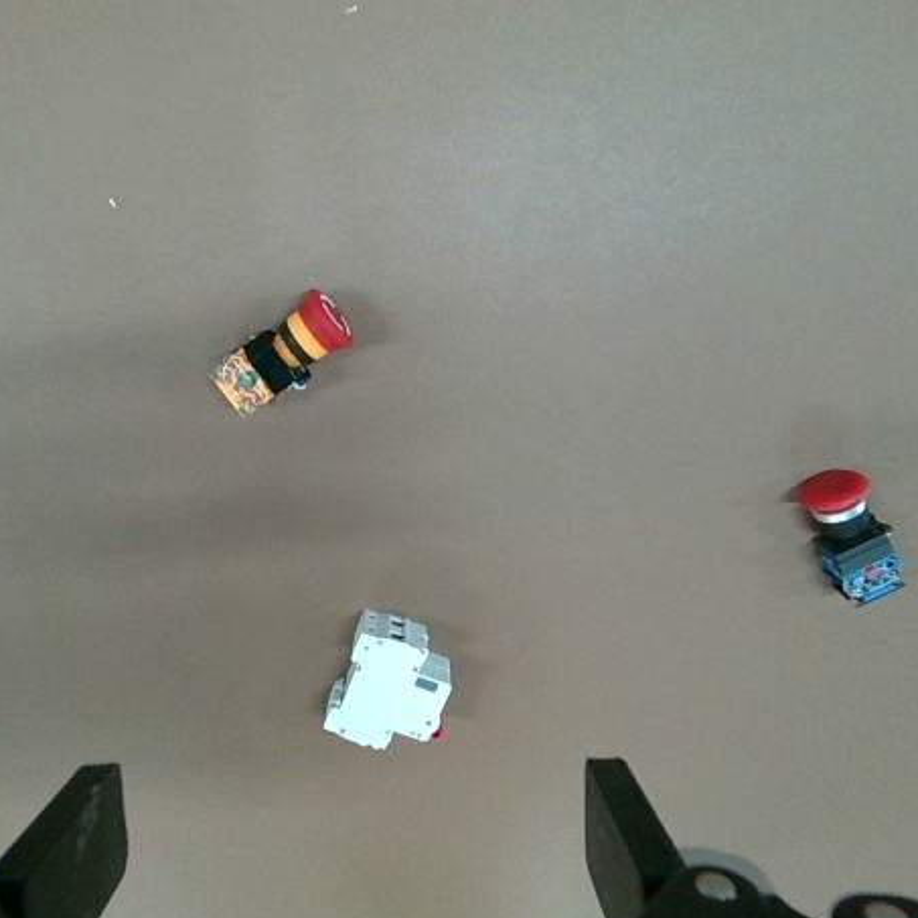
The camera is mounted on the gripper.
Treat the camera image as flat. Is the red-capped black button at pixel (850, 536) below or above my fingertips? In the camera image, the red-capped black button at pixel (850, 536) is above the fingertips.
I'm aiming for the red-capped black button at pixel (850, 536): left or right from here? To grasp the red-capped black button at pixel (850, 536), the jaws have to slide right.
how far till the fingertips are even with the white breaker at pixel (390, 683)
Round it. In the gripper's forward direction, the gap from the tips to the white breaker at pixel (390, 683) measures 0.31 m.
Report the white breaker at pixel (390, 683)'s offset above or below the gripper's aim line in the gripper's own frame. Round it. In the gripper frame, the vertical correction needed to align with the white breaker at pixel (390, 683) is 0.10 m down.
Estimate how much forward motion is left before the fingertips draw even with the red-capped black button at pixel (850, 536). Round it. Counting only the direction the gripper points, the red-capped black button at pixel (850, 536) is ahead of the jaw tips by 0.29 m.
